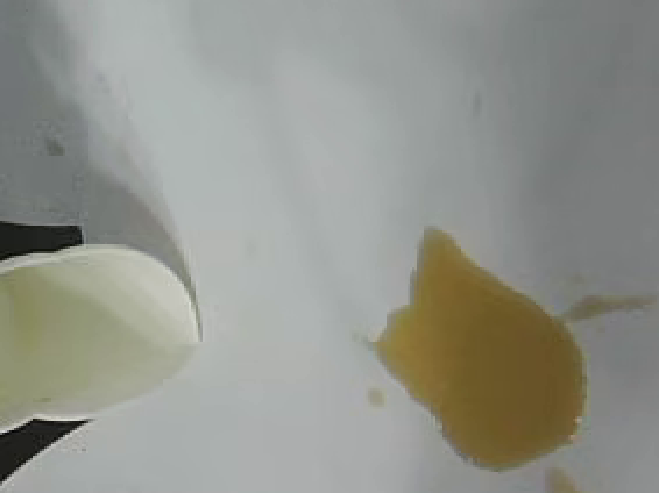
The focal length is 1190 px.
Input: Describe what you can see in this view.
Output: A pale grey-white surface fills most of the view, with an irregular yellowish-brown patch on the right and a few smaller marks around it. A rounded, cream-coloured object with dark areas beside it comes in from the left edge.
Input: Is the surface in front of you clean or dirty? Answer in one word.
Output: Dirty
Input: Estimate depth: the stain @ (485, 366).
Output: Roughly 11.3 in.
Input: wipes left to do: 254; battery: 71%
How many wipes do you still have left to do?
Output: 254 wipes
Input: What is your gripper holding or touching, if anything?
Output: Can't tell; only a pale rounded object shows at the left edge
